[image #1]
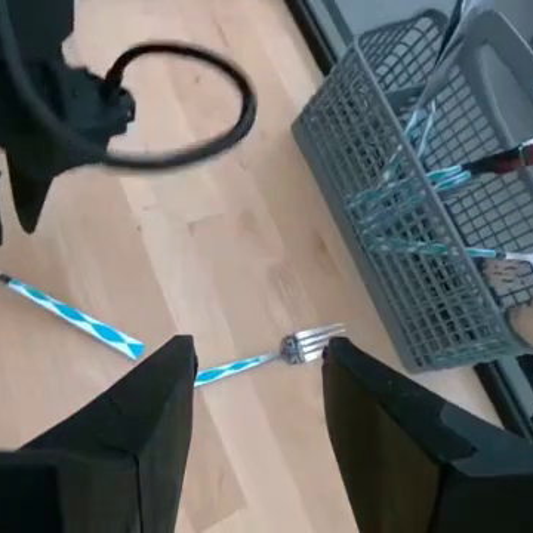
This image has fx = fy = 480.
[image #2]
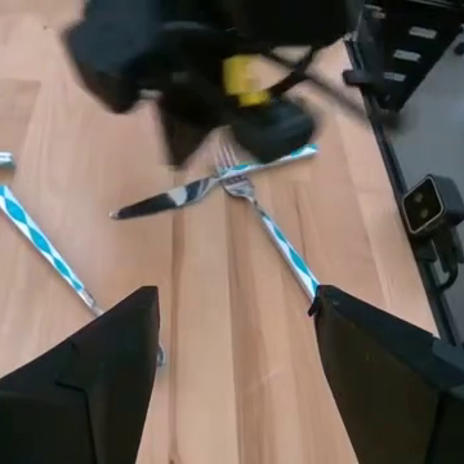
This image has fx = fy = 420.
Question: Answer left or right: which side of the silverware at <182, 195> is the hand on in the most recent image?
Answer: Right.

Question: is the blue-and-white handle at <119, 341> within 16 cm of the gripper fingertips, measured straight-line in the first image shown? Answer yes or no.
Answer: No.

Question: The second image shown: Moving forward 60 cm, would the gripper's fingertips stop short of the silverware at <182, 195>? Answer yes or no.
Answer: No.

